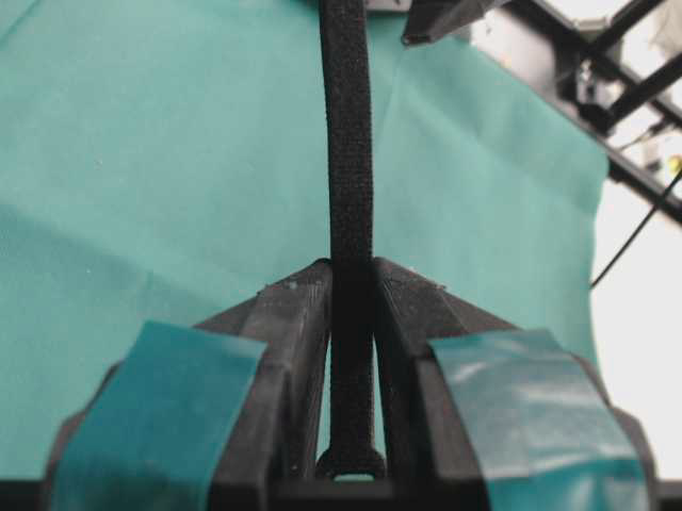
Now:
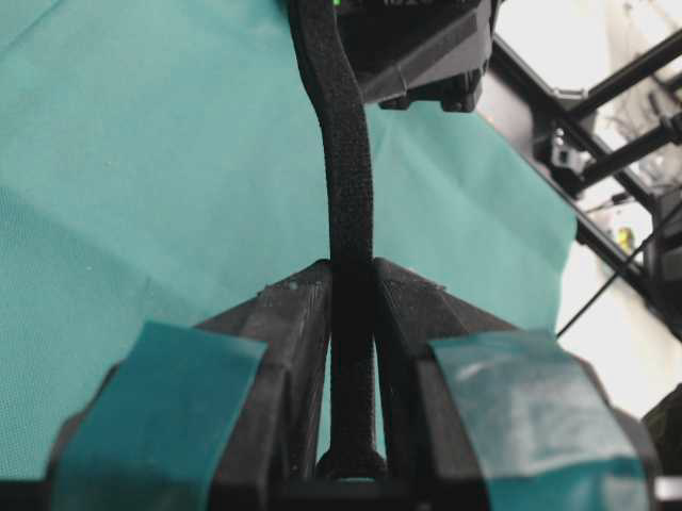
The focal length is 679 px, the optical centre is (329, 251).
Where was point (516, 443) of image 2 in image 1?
on the gripper
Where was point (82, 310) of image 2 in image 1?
[84, 313]
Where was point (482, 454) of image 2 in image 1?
on the gripper
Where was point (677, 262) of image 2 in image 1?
out of view
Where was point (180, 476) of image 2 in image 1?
on the gripper
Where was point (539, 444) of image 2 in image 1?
on the gripper
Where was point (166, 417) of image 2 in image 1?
on the gripper
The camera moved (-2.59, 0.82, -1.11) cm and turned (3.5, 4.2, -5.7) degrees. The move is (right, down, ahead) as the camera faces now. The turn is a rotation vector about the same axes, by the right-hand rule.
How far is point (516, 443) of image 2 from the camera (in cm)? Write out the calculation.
In image 1: it moves with the camera, so can't triangulate
Depth by eye ≈ 6.8 cm
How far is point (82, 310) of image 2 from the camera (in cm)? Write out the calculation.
In image 1: (84, 313)
Lens distortion: small
Corrected for the turn = (84, 313) rotated by (-3.5, -4.2, 5.7) degrees = (17, 329)
Shift in x = 17 - 82 = -65 px
Pixels from centre = 17 - 329 = -312 px
Depth = (focal length × move right - pixels from centre × move ahead) / shift = (679 × (-2.59) - (-312) × (-1.11)) / (-65) = (-1758.61 - 346.32) / (-65) = -2104.93 / (-65) = 32.4 cm
